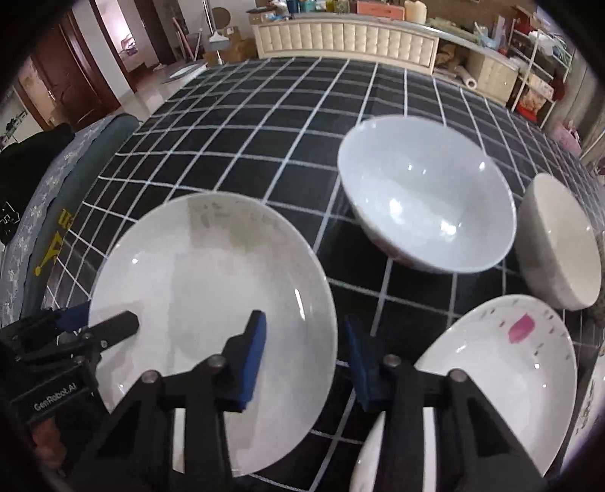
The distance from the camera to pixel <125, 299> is 0.132 m.
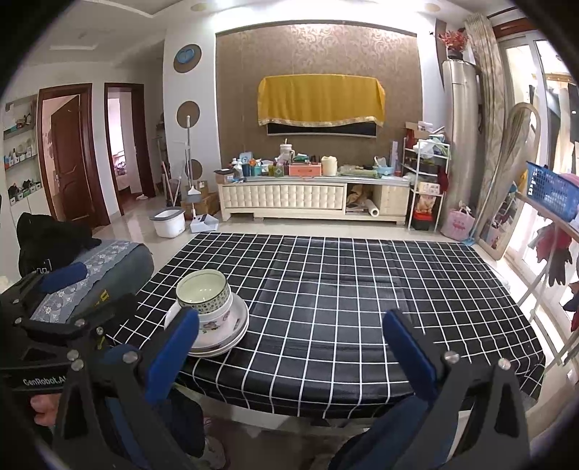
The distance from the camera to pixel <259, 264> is 0.642 m.
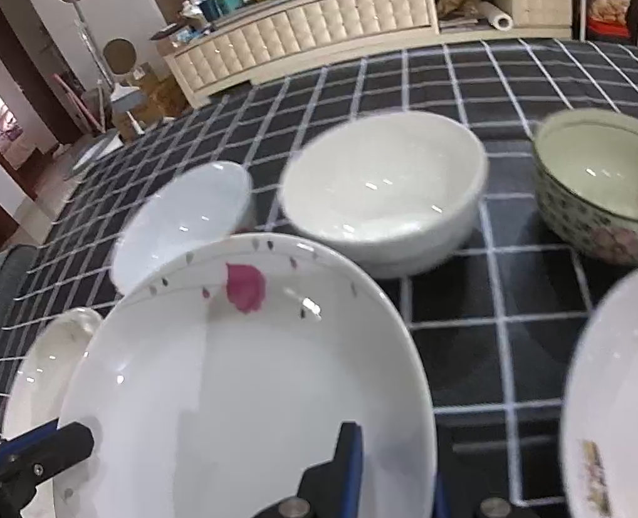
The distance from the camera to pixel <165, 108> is 1.711 m.
